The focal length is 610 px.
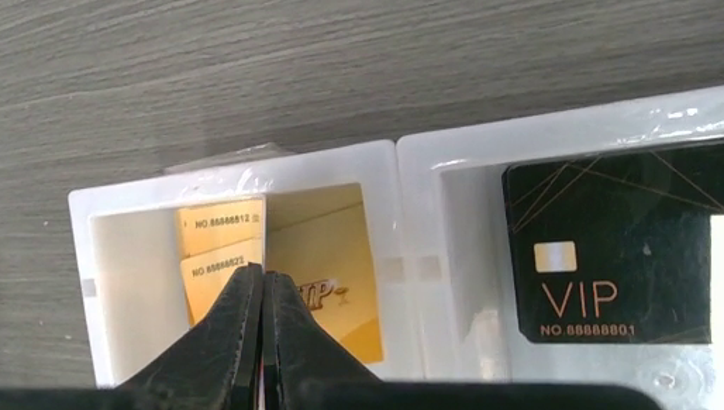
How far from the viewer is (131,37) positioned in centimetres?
28.5

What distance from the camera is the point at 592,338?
0.615ft

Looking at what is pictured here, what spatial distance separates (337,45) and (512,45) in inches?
2.66

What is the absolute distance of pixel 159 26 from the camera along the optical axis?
279mm

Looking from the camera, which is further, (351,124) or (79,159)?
(79,159)

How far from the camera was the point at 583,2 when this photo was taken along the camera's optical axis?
22.1cm

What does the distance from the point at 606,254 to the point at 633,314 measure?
0.018 metres

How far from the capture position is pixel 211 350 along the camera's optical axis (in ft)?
0.289

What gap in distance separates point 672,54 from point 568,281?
86 mm

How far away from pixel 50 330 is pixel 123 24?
0.173 metres

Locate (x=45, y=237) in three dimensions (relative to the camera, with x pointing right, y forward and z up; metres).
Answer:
(-0.175, 0.315, -0.018)

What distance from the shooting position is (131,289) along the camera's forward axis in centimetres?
21.6

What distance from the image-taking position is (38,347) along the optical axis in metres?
0.324

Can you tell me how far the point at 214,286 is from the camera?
0.761 ft

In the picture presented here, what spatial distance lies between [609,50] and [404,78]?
7.0 cm

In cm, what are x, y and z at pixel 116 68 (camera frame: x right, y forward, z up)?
(-12.2, 28.9, 6.8)

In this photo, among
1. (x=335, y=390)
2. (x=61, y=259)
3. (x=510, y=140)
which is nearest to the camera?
(x=335, y=390)

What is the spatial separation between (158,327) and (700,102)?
0.614 feet

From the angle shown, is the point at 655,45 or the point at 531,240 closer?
the point at 531,240

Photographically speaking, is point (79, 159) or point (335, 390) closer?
point (335, 390)

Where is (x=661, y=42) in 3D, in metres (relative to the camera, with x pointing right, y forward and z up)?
(0.096, 0.214, 0.053)

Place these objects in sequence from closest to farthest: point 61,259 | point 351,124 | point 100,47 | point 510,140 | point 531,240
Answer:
point 510,140 < point 531,240 < point 351,124 < point 100,47 < point 61,259

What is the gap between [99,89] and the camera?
294mm
